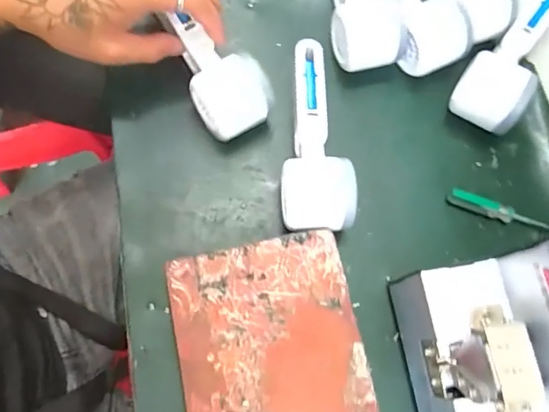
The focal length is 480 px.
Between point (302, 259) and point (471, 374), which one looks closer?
point (471, 374)

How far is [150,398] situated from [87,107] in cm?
36.0

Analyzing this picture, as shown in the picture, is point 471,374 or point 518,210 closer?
point 471,374

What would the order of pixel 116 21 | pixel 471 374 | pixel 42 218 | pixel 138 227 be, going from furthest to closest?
pixel 42 218
pixel 138 227
pixel 116 21
pixel 471 374

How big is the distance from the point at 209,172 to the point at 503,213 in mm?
261

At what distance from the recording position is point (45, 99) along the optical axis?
1.867 feet

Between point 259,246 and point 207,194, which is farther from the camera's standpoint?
point 207,194

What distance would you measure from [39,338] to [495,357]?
41.3 centimetres

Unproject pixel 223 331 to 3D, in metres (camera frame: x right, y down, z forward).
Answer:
(-0.036, 0.090, 0.343)

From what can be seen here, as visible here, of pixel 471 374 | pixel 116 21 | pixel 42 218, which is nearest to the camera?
pixel 471 374

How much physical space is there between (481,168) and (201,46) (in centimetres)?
27.2

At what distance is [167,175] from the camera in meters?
0.420

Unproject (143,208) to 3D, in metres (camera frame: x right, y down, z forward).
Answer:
(-0.112, 0.003, 0.412)

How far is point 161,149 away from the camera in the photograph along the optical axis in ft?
1.401

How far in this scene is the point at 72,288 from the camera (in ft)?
1.734

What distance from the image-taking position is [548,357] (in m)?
0.298

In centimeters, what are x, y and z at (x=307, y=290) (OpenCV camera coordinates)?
(2.4, 6.3, 35.5)

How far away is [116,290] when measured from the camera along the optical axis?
21.21 inches

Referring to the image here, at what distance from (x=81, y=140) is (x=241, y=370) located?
2.575 feet

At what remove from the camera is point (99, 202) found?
0.537m

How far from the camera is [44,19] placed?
1.100 feet

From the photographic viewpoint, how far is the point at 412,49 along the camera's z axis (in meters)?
0.432

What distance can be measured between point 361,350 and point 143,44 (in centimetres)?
28.6
